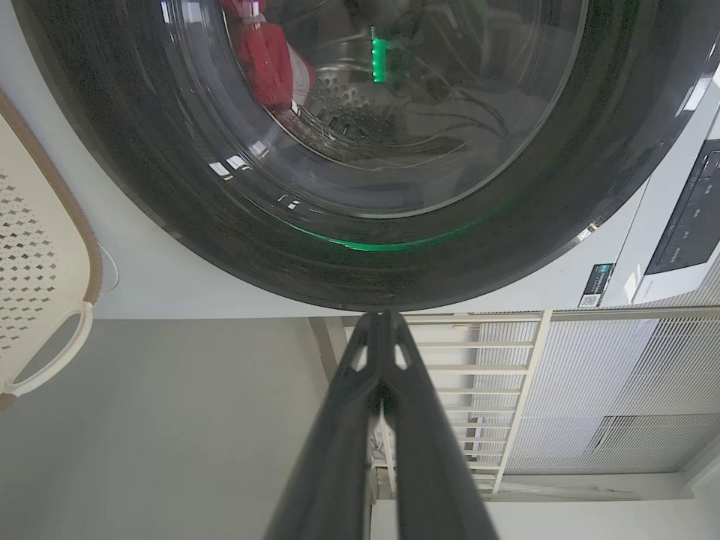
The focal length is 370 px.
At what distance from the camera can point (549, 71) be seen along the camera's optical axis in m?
0.286

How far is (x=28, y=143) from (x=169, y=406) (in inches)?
24.11

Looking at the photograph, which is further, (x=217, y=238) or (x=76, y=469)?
(x=76, y=469)

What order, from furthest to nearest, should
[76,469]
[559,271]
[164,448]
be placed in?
1. [164,448]
2. [76,469]
3. [559,271]

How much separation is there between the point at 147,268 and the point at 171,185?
14.2cm

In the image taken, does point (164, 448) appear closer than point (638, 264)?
No

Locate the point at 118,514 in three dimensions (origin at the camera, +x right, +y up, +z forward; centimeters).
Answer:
(-42.0, -42.6, 61.8)

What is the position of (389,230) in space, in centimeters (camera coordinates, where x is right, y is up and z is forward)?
(3.1, 3.9, 37.9)

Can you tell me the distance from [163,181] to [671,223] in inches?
18.51

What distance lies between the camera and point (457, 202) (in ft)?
1.194

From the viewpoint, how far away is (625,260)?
362mm

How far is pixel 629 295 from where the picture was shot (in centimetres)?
38.5

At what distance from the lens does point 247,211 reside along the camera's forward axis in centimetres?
36.6

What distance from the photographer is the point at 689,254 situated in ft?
1.150

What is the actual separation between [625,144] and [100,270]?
1.727ft

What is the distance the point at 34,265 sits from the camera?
0.400 metres

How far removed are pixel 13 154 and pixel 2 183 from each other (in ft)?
0.118

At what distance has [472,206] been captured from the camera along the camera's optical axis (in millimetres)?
356

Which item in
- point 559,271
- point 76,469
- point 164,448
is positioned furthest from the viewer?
point 164,448

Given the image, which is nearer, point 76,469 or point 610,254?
point 610,254

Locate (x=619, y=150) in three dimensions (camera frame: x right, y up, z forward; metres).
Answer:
(0.208, 0.096, 0.282)

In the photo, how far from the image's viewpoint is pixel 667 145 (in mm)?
268

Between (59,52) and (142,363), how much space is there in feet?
1.941
